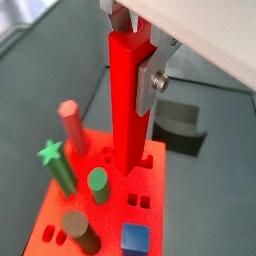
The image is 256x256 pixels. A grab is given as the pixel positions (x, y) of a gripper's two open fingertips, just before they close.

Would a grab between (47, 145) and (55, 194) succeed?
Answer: Yes

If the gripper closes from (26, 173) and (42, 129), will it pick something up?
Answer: No

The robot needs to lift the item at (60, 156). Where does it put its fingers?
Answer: [[43, 177], [72, 150]]

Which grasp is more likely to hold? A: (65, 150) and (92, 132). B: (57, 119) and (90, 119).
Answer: B

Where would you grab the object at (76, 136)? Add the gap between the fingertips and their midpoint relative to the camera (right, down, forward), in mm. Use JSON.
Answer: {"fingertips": [[60, 130], [86, 116]], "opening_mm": 52, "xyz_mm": [-100, -9, 304]}

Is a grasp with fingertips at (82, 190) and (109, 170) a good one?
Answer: No

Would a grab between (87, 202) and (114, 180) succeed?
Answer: Yes

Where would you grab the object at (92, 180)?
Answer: [[96, 214], [104, 166]]

